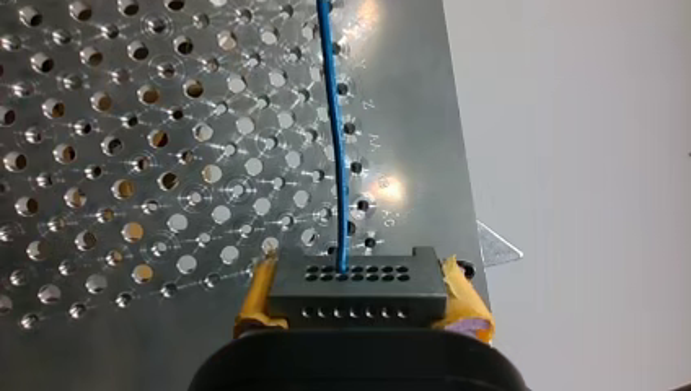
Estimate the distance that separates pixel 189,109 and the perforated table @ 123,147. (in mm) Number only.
34
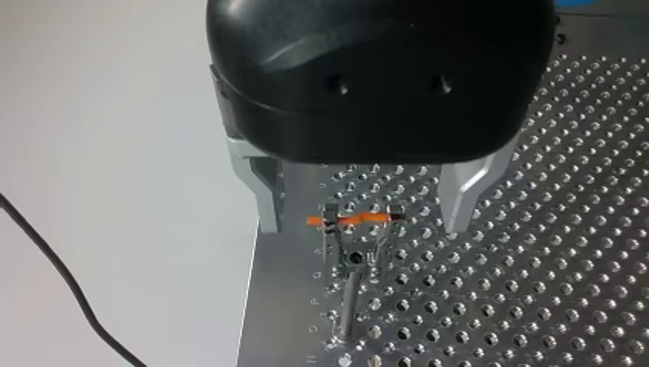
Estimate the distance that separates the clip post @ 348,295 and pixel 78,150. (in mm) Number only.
293
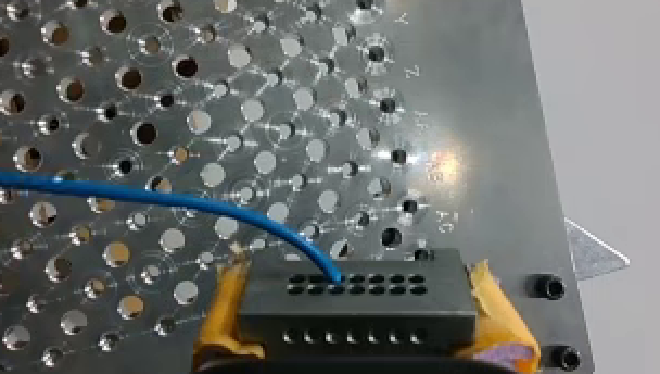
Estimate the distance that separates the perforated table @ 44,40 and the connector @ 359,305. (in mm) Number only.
177
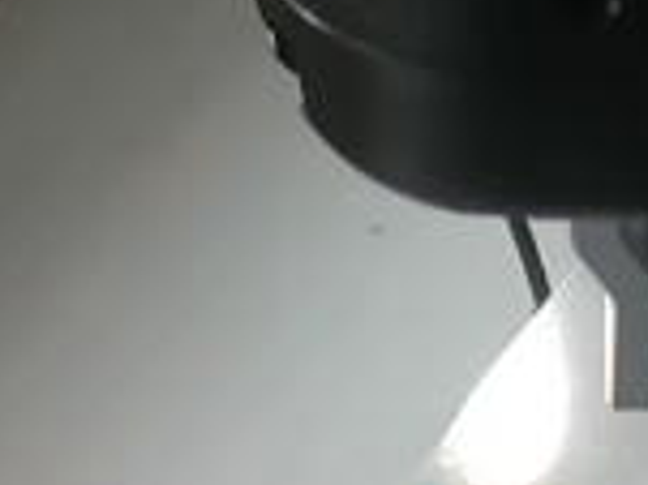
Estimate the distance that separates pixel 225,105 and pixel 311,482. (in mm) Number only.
710
